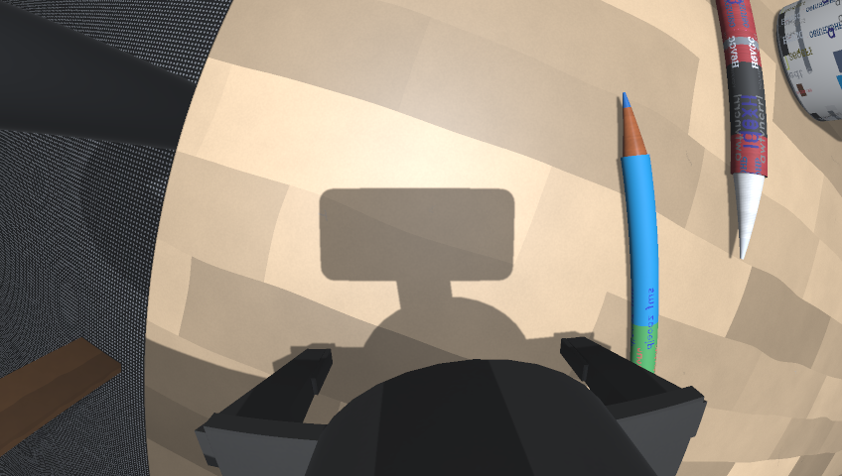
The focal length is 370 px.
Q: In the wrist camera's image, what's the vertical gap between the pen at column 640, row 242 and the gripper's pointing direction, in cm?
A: 3.6 centimeters up.
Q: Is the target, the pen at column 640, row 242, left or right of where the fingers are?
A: Right.
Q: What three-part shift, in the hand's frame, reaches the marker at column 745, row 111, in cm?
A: 11.8 centimeters to the right / 8.8 centimeters up / 0.1 centimeters back.
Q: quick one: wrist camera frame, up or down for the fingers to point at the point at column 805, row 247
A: Up.
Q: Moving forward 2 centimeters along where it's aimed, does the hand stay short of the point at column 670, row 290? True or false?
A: False.
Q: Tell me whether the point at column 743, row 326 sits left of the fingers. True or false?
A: False.
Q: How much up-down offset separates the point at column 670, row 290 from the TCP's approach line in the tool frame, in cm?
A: 1.6 centimeters up.
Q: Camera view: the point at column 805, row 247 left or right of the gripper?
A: Right.
